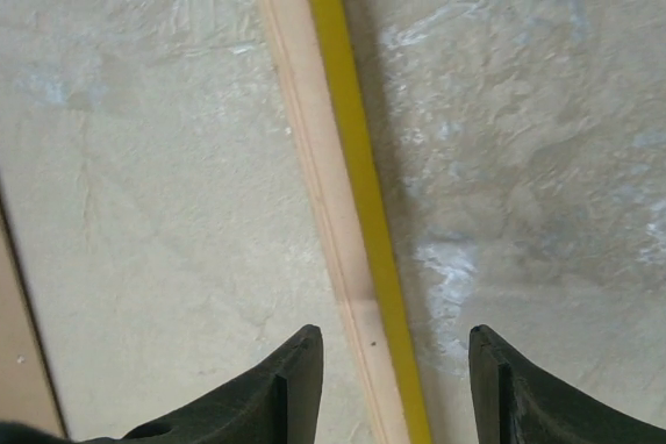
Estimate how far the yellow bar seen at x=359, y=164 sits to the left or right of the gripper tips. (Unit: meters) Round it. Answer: 0.01m left
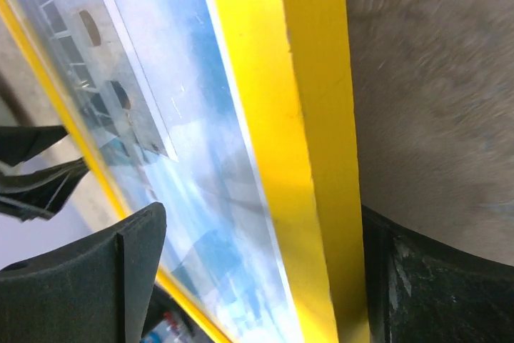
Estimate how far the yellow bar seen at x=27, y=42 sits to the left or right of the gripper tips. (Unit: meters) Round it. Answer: 0.21m left
